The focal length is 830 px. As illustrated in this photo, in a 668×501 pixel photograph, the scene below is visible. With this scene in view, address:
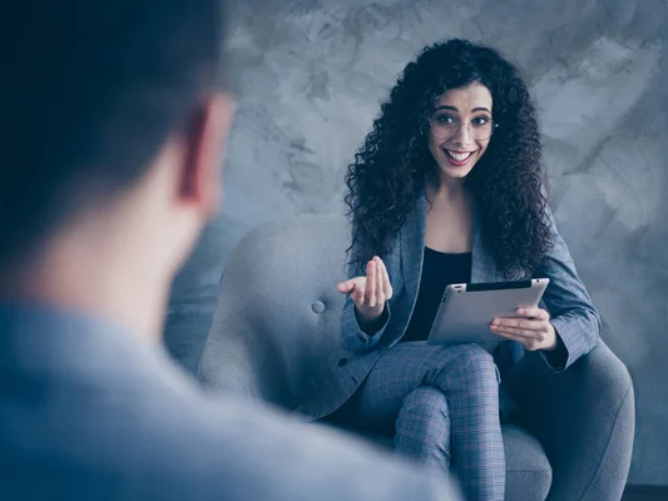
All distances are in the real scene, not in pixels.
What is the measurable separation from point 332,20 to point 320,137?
14.6 inches

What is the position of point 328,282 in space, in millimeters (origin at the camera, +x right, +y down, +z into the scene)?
(-13, 84, 2174)

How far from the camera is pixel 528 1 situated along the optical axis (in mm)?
2611

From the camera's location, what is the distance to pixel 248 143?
8.85 ft

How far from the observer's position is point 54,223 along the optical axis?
0.37 m

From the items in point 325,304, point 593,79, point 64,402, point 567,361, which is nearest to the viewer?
point 64,402

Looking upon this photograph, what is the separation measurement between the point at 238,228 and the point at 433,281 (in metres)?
0.94

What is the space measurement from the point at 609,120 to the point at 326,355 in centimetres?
120

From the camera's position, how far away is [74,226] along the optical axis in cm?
37

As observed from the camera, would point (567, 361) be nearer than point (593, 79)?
Yes

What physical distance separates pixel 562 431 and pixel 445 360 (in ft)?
1.04

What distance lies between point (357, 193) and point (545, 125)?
2.61 feet

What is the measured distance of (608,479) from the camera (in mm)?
1726

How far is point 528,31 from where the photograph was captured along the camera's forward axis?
2.61 meters

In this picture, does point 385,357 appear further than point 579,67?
No

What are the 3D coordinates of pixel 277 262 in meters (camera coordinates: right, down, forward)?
(-0.14, 0.03, 2.14)

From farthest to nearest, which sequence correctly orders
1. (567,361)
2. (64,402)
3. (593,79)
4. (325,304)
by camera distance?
(593,79), (325,304), (567,361), (64,402)

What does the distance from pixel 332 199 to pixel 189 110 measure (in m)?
2.33

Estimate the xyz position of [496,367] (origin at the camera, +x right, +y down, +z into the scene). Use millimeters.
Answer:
(354, 254, 1800)

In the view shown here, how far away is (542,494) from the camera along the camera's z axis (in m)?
1.72

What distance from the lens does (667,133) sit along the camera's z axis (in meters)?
2.56

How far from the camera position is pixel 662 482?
8.76ft

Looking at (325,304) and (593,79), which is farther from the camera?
(593,79)
